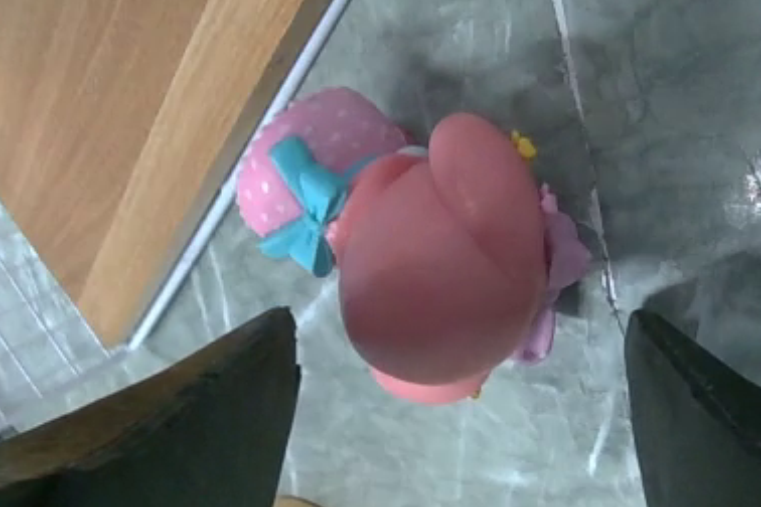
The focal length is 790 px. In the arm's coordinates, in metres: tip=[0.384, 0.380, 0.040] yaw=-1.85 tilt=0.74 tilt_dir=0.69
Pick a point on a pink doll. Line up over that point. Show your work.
Pink doll: at (458, 252)
Where the gripper would land: (459, 331)
Error right in the image ~ 0.008 m
Error up in the image ~ 0.023 m
Image right, in the arm's axes = (cos(yaw), sin(yaw)) = (cos(-1.85), sin(-1.85)) = (-0.276, -0.961)
Image up, in the arm's axes = (-sin(yaw), cos(yaw)) = (0.961, -0.276)
Move = error right * image right + error up * image up = 0.008 * (-0.276, -0.961) + 0.023 * (0.961, -0.276) = (0.020, -0.014) m
Goal = tip + move = (0.384, 0.380) + (0.020, -0.014) = (0.404, 0.366) m
Length of the move = sqrt(0.020**2 + (-0.014)**2) = 0.024 m
Lined up already (within 0.02 m)? 0.024 >= 0.02, so no
